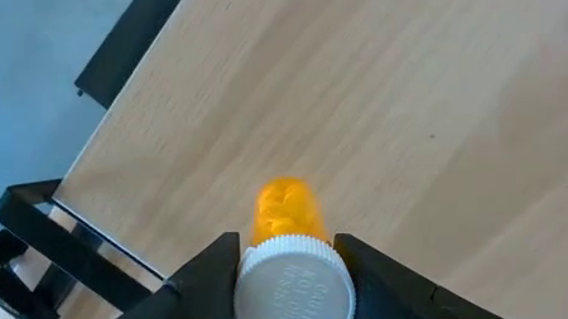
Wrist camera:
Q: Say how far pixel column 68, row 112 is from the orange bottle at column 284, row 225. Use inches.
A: 10 inches.
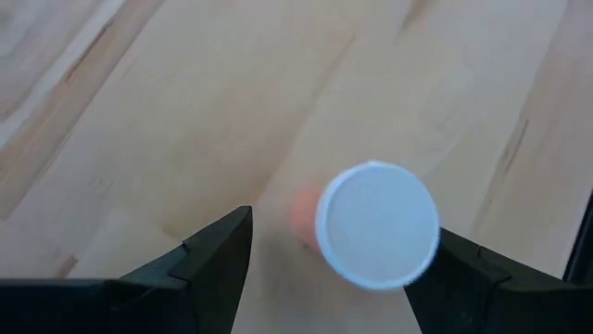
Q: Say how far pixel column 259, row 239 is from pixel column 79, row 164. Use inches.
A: 3 inches.
